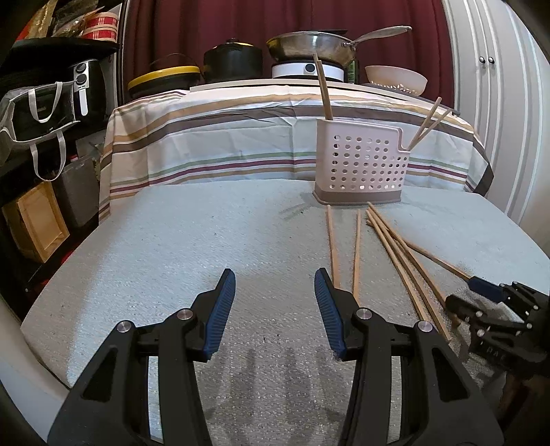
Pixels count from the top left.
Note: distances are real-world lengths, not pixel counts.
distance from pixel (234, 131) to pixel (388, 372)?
0.557 m
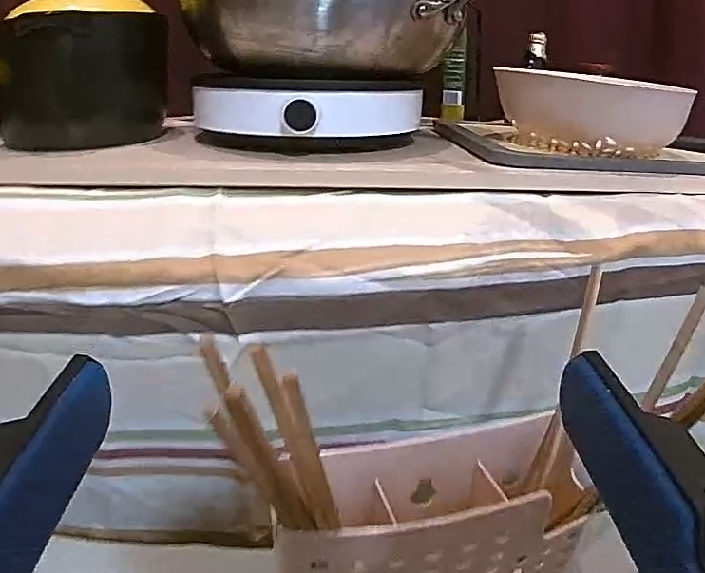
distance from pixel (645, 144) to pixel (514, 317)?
0.240 m
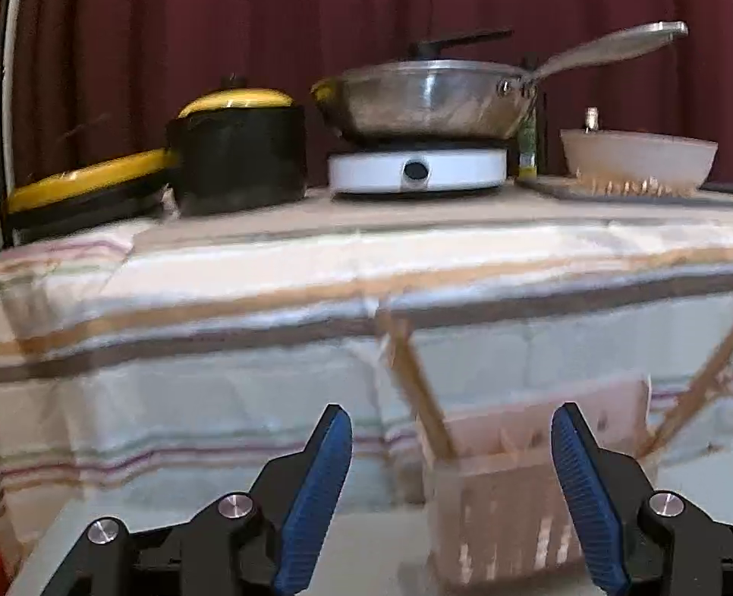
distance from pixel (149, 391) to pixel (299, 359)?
0.197 m
